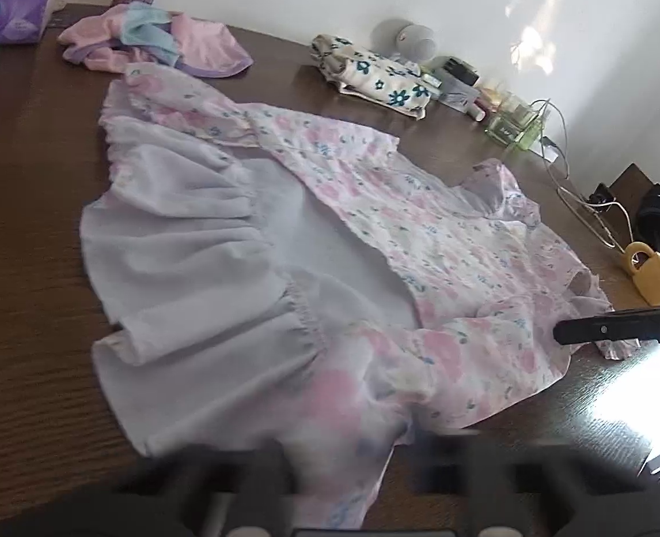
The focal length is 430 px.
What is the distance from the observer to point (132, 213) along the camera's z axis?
224mm

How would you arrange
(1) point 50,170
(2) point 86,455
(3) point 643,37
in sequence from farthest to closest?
1. (3) point 643,37
2. (1) point 50,170
3. (2) point 86,455

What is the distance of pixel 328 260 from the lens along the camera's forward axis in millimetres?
276

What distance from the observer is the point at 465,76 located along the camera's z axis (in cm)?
85.5

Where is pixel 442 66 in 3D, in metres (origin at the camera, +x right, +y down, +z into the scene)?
(0.243, -0.470, 0.883)

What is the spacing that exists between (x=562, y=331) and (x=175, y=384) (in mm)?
278

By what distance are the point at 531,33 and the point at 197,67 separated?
88.0cm

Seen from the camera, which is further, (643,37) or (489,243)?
(643,37)

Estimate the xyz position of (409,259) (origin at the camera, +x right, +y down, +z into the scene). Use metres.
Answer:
(0.060, -0.007, 0.321)

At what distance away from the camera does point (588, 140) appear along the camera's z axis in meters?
1.335

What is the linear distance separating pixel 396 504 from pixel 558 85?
1.276 meters

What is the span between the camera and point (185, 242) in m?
0.220

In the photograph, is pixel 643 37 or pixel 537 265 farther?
pixel 643 37

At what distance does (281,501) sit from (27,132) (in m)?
0.306

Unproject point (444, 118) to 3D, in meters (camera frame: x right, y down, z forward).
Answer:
(0.212, -0.291, 0.766)

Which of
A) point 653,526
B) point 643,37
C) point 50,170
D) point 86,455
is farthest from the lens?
point 643,37

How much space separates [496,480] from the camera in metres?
0.071

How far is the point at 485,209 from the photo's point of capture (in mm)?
471

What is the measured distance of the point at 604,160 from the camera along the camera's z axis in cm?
147.9

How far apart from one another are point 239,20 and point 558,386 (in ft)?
2.331

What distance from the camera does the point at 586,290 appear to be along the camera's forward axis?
408 mm

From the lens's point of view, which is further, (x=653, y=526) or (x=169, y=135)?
(x=169, y=135)

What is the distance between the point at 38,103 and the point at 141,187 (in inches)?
6.14
